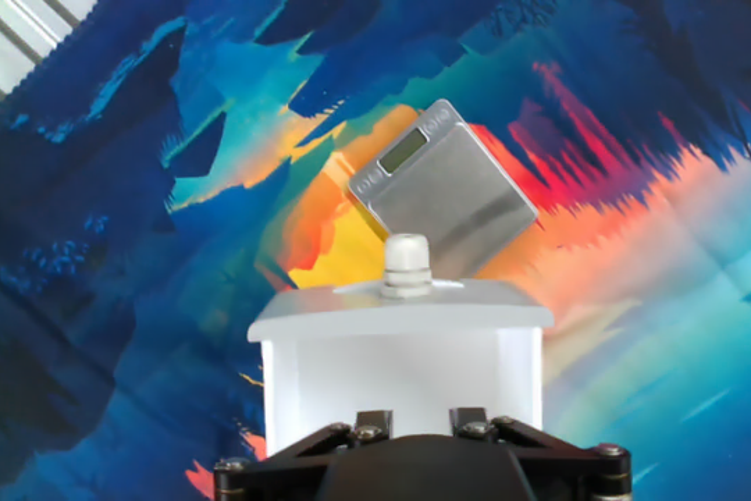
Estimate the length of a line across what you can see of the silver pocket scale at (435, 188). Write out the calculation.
True span ≈ 12.7 cm
Edges: (395, 141), (494, 254)
Span in the image = sqrt((494 - 395)^2 + (254 - 141)^2) = 150 px
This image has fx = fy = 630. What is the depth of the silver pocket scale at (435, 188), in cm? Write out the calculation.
Distance = focal length * true span / span in the image = 630 * 12.7 / 150 = 53.3 cm
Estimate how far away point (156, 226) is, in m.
0.52
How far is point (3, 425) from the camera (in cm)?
54.0
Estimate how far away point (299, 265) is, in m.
0.53
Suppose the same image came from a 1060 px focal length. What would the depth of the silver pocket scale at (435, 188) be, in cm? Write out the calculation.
Distance = focal length * true span / span in the image = 1060 * 12.7 / 150 = 89.7 cm
